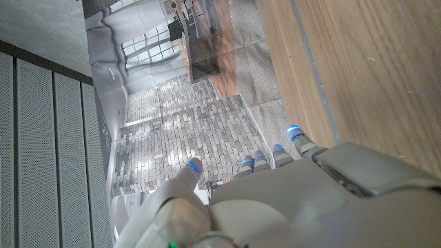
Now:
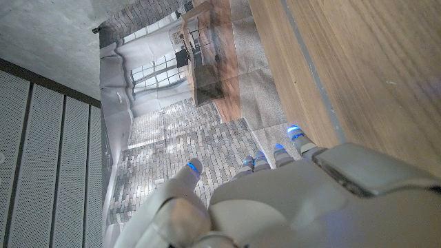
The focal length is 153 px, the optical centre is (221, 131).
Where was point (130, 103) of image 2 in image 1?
[123, 80]
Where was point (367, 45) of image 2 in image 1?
[354, 23]
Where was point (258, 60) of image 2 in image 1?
[254, 34]
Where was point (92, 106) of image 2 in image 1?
[83, 83]
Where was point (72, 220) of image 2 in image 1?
[77, 194]
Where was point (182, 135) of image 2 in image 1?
[179, 112]
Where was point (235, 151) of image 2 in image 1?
[231, 127]
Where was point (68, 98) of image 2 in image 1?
[56, 74]
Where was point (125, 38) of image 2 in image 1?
[112, 6]
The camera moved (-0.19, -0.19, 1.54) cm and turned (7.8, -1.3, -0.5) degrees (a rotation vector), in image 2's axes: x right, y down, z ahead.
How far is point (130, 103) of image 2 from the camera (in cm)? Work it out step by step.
In image 1: (123, 80)
Lens distortion: small
With the camera's turn undone = (123, 80) rotated by (-7.8, 1.3, 0.5) degrees = (131, 102)
Parallax in x = 131 - 130 = 1 px, too small to triangulate
Estimated depth ~ 73.0 cm
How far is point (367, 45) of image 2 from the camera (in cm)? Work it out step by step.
In image 1: (354, 23)
Lens distortion: small, but non-square pixels can throw off triangulation
Estimated depth ~ 13.9 cm
